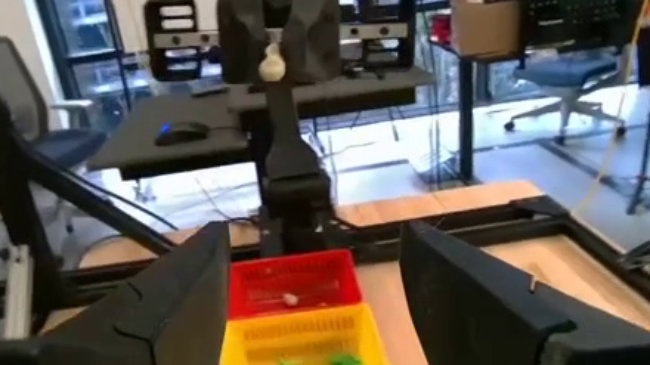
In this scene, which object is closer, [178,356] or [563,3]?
[178,356]

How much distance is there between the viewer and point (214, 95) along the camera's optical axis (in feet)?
4.607

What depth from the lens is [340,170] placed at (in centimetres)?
312.6

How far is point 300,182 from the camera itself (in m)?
0.630

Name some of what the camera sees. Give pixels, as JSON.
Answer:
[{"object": "small pale trinket", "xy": [271, 65]}]

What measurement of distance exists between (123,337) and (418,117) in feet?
12.430

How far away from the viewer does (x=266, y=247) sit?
68.9 cm

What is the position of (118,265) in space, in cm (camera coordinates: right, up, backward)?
(-31.0, -12.5, -69.7)

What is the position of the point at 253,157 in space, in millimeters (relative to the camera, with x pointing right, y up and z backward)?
(-159, 56, -1040)

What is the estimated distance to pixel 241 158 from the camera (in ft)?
3.402

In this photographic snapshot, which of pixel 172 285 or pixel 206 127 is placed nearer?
pixel 172 285

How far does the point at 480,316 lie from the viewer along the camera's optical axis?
7.6 cm

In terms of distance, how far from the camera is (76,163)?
7.412ft

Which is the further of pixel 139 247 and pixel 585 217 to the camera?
pixel 585 217

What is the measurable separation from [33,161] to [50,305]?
0.684 feet

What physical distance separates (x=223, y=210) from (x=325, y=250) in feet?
6.736

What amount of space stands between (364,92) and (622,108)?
284.2 cm

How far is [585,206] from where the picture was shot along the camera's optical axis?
2.510 metres
